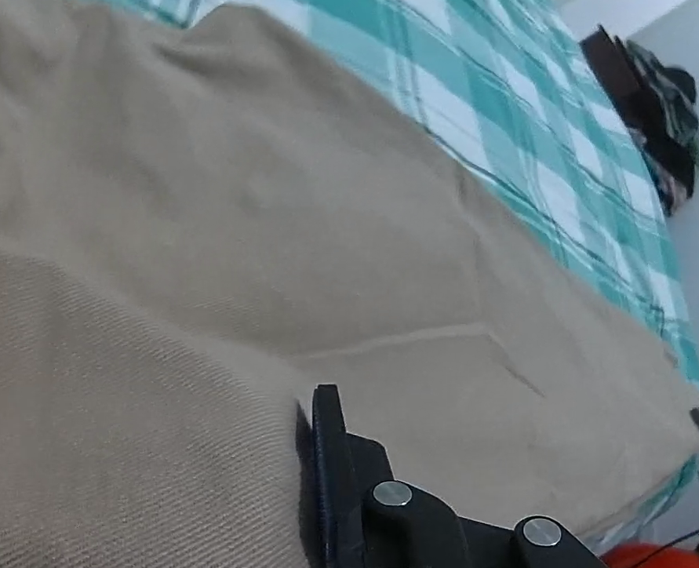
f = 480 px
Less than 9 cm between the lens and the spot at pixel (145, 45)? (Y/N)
N

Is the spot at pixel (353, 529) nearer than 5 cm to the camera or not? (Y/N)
N

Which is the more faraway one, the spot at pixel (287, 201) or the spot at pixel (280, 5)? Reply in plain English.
I think the spot at pixel (280, 5).

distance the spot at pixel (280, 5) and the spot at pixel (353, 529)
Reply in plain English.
I get 29.9 cm.

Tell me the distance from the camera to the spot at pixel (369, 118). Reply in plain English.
Its depth is about 25.1 cm.

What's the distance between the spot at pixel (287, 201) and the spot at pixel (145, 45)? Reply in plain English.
Looks like 9.1 cm.

